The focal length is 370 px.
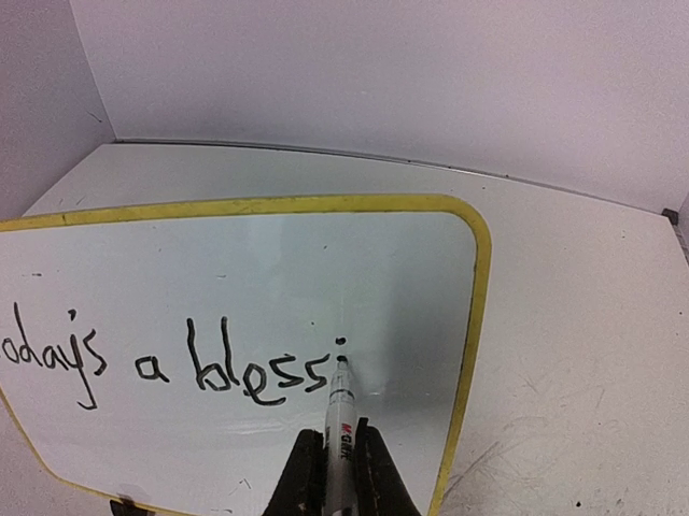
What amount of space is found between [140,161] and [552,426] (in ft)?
2.38

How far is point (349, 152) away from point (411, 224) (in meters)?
0.49

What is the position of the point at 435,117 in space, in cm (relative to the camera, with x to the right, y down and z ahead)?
(14.3, -20.4, 49.9)

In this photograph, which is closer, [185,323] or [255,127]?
[185,323]

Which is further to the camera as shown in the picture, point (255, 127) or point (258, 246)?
point (255, 127)

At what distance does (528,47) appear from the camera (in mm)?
374

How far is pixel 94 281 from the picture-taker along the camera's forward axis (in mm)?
142

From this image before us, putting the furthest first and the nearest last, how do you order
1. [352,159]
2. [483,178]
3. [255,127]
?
[255,127]
[352,159]
[483,178]

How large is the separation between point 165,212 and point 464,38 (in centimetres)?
44.1

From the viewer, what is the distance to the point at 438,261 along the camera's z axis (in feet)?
0.44

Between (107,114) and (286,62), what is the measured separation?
533mm

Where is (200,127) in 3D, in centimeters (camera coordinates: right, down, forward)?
(-26.7, -25.8, 66.6)

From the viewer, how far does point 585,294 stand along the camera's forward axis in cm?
33.4

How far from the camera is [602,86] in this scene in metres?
0.36

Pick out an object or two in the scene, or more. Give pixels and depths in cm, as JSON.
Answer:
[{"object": "white marker", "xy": [340, 414], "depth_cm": 10.2}]

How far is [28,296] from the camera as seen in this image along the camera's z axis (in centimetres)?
14.6

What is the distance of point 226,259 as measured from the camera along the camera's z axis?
5.40 inches

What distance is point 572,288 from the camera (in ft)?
1.11
